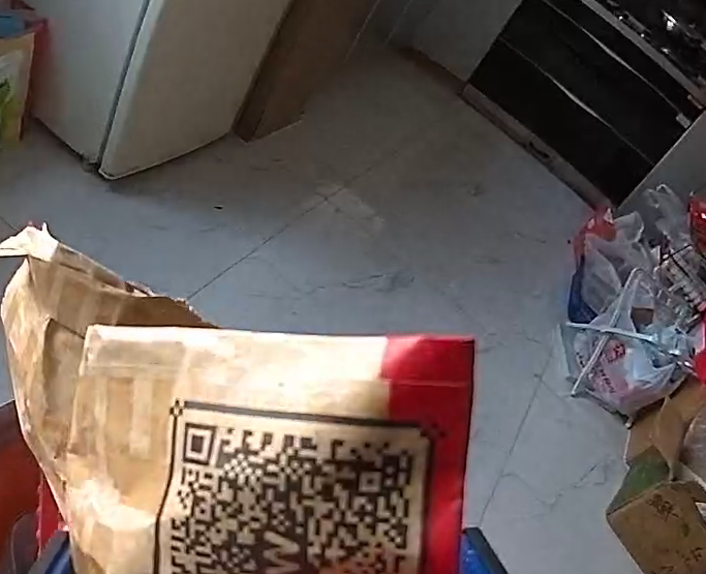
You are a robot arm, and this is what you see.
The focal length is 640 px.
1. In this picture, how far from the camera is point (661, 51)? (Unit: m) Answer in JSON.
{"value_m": 2.427}
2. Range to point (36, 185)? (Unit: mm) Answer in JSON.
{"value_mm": 1323}
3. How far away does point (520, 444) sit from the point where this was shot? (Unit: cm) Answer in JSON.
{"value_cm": 152.5}
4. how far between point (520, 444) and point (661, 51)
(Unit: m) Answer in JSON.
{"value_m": 1.941}
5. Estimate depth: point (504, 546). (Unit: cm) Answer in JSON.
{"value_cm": 128.4}
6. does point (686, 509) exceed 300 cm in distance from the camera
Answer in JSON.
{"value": false}
